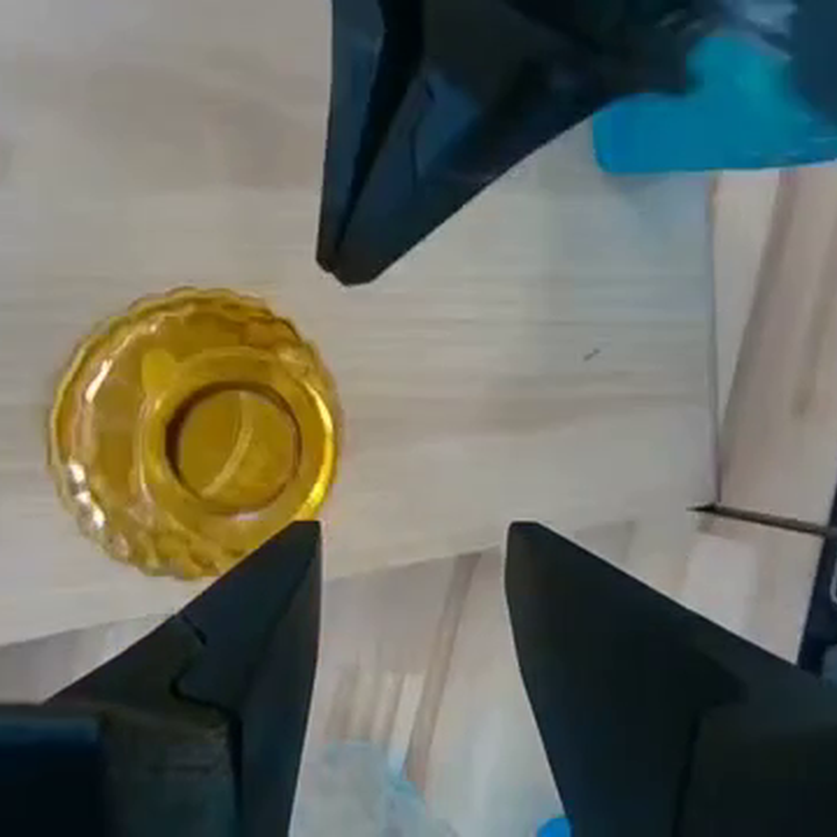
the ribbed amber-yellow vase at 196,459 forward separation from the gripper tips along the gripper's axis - 2.8 cm.
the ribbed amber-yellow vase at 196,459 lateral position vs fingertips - Left: 3.9 cm.
